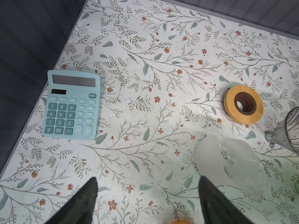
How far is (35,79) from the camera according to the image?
1.064ft

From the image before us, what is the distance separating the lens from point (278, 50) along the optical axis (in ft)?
1.379

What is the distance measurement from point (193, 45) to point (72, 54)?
1.167 feet

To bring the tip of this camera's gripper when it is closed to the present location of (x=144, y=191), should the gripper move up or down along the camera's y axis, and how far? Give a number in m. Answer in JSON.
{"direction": "down", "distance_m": 0.115}

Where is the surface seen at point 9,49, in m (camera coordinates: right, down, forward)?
(-0.290, -0.123, 0.257)

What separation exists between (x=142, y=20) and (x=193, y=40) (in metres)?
0.172

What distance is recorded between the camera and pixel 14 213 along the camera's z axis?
0.249 meters

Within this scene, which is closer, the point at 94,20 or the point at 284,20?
the point at 94,20

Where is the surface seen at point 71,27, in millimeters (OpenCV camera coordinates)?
(-257, -258, 409)

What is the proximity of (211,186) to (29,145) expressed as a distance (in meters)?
0.371

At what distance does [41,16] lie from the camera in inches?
12.11

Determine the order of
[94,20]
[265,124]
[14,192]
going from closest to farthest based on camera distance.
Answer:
[14,192]
[265,124]
[94,20]

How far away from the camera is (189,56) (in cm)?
38.2

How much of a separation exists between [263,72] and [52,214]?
0.648 m

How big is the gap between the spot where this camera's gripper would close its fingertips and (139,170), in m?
0.213

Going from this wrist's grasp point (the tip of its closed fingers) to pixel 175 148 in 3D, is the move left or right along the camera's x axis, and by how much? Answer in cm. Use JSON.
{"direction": "right", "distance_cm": 6.5}

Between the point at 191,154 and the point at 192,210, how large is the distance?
112 millimetres

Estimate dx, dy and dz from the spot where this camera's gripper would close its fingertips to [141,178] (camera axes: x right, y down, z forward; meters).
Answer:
(-0.016, 0.092, 0.194)

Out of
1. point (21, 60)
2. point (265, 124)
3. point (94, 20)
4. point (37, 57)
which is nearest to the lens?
point (21, 60)

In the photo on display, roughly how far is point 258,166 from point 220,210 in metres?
0.243

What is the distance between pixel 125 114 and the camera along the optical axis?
32.1cm

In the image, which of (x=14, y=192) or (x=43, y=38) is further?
(x=43, y=38)

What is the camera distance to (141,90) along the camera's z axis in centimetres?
34.1

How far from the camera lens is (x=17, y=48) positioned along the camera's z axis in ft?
0.893

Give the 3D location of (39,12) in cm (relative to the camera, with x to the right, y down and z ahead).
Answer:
(-26.7, -22.6, 30.1)

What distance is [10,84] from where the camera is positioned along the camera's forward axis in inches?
10.66

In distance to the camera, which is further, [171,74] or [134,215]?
[171,74]
